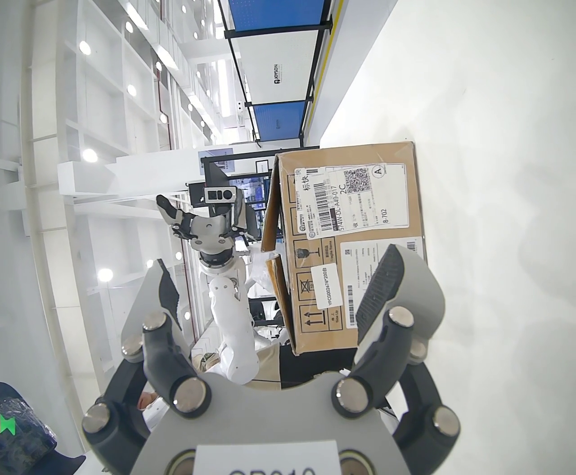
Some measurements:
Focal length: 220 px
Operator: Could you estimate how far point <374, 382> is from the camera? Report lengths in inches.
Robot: Approx. 2.5 in
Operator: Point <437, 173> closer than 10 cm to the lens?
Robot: No
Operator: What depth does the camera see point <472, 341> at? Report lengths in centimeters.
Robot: Approx. 19.5 cm
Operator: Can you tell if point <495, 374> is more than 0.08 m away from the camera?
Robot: Yes
